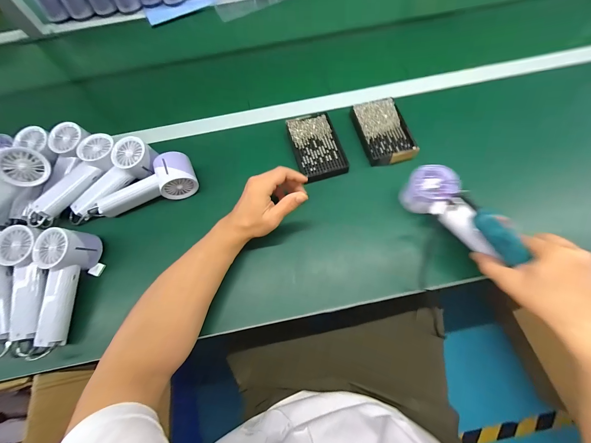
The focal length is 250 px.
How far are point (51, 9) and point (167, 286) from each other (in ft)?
2.82

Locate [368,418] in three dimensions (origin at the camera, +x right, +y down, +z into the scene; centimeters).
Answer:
(10.6, 28.6, 36.4)

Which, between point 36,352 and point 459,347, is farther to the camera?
point 459,347

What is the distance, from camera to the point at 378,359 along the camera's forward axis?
1.733 feet

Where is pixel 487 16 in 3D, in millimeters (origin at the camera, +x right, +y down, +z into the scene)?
(653, -697, 853)

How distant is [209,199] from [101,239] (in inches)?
7.66

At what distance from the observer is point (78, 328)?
1.314 ft

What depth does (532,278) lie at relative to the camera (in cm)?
31.7

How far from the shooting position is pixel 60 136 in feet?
1.56

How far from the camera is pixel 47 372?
1.254ft

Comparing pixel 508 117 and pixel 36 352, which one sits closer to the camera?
pixel 36 352

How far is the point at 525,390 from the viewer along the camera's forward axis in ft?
3.06

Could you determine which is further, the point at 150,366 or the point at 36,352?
the point at 36,352

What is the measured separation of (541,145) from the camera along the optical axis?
0.57 metres

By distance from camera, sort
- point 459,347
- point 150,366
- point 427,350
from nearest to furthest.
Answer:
point 150,366, point 427,350, point 459,347

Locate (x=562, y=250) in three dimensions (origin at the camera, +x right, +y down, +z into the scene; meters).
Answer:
(0.324, 0.036, 0.305)

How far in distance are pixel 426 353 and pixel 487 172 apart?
468 mm

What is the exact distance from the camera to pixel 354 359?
0.53 metres

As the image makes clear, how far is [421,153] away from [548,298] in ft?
1.62

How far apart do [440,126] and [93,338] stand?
2.898 ft

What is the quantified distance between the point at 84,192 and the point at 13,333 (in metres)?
0.24

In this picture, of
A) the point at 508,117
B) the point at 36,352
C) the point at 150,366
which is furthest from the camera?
the point at 508,117

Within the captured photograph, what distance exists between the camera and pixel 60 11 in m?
0.68
